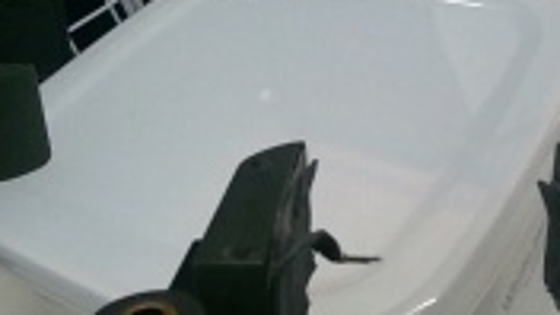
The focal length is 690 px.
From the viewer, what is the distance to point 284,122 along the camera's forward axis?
15.5 cm

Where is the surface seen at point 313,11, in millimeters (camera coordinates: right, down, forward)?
(9, -38, 181)

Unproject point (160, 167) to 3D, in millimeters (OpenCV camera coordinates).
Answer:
(-25, 2, 154)

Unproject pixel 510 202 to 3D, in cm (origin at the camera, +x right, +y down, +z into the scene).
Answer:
(3.9, 0.8, 11.4)

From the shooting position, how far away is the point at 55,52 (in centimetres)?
19.2

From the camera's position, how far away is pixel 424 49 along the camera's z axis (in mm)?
156

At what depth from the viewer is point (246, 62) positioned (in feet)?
0.57

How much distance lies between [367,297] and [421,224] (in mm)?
19

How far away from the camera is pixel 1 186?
0.16 m

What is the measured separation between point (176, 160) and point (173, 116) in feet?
0.05

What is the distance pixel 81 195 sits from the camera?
0.15 meters

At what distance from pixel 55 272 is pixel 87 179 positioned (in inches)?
1.05

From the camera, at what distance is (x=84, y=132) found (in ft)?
0.56

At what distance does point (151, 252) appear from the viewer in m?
0.13

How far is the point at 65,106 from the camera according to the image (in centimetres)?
17.9
